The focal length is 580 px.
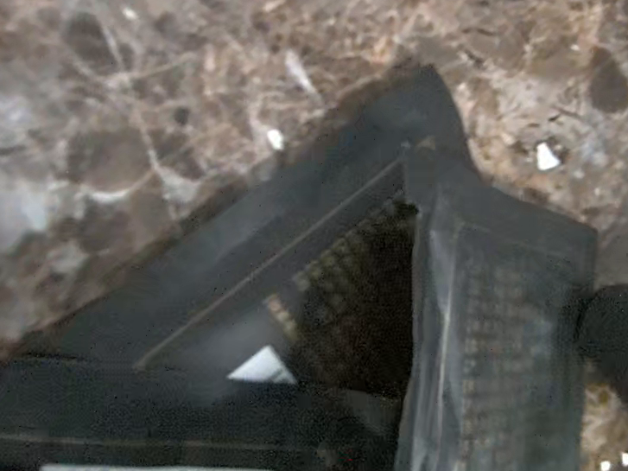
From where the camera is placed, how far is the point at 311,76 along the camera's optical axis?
0.393 ft

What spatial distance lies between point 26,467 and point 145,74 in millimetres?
61

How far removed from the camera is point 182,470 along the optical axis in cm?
10.4

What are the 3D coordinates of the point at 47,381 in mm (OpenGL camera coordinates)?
(-39, -21, -100)

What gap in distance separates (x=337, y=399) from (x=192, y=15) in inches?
2.81

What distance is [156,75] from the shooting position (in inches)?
4.40

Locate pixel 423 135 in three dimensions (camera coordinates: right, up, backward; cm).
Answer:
(2.4, 2.0, -12.3)

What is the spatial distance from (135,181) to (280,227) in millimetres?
25

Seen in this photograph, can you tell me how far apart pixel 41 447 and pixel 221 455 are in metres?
0.026

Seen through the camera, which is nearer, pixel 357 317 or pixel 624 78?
pixel 357 317

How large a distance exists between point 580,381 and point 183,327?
9.1cm

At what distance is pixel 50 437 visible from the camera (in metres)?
0.100

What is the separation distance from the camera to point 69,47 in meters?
0.108

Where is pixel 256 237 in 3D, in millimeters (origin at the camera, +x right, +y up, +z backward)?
(-9, 0, -111)

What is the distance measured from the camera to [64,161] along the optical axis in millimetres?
107

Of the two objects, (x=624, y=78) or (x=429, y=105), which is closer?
(x=429, y=105)

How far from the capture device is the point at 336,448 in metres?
0.112

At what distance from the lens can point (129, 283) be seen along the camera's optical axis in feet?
0.353

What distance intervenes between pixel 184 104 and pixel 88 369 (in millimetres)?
45

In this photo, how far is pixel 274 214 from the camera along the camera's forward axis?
11.2 cm
